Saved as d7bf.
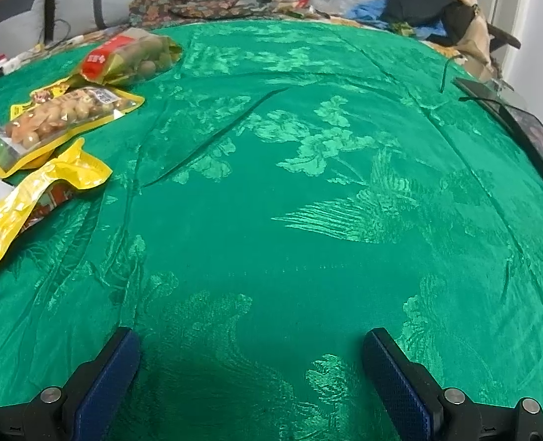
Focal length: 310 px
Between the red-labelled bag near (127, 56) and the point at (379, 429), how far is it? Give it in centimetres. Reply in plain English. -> Straight-line distance, the point at (379, 429) to the red-labelled bag near (127, 56): 34.9 centimetres.
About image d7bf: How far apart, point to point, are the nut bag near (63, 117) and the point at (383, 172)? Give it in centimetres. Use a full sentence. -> distance from the nut bag near (63, 117) to the point at (383, 172) is roughly 24.8 centimetres
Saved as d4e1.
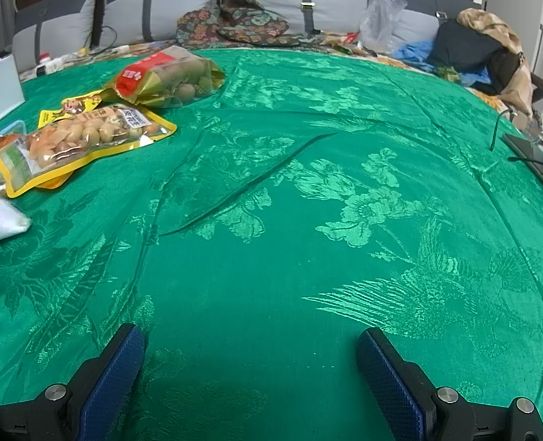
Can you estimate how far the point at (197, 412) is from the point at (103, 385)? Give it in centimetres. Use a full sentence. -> The segment joining the point at (103, 385) and the point at (197, 412) has a length of 3.9 centimetres.
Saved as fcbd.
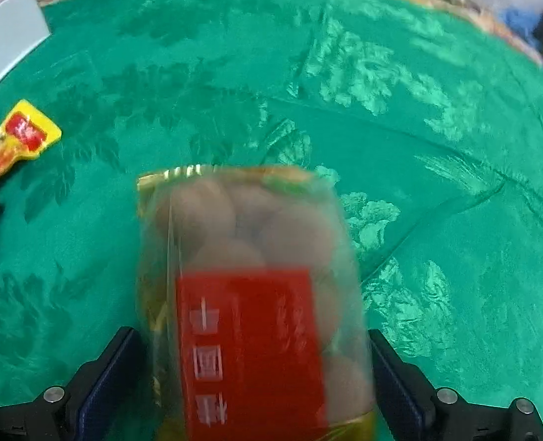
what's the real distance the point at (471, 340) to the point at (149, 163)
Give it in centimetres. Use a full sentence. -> The distance of the point at (471, 340) from the point at (149, 163) is about 19.3 centimetres.
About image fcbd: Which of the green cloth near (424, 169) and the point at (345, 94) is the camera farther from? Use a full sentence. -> Ranking the green cloth near (424, 169) and the point at (345, 94) by depth, the farther comes out as the point at (345, 94).
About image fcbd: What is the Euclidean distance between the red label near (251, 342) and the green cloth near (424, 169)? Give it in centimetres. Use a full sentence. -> Taking depth into account, the red label near (251, 342) and the green cloth near (424, 169) are 14.8 centimetres apart.
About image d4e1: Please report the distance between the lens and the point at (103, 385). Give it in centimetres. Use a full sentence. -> Judging by eye, the point at (103, 385) is 6.8 centimetres from the camera.
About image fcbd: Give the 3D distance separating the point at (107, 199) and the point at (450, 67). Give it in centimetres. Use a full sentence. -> The point at (450, 67) lies at a distance from the point at (107, 199) of about 31.2 centimetres.
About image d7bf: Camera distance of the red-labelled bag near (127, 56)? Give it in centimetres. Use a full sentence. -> The distance between the lens and the red-labelled bag near (127, 56) is 25.4 centimetres.
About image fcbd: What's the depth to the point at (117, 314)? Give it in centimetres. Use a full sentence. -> The estimated depth of the point at (117, 314) from the camera is 11.9 centimetres.
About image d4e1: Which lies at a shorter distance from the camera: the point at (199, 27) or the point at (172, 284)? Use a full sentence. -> Of the point at (199, 27) and the point at (172, 284), the shallower in depth is the point at (172, 284).
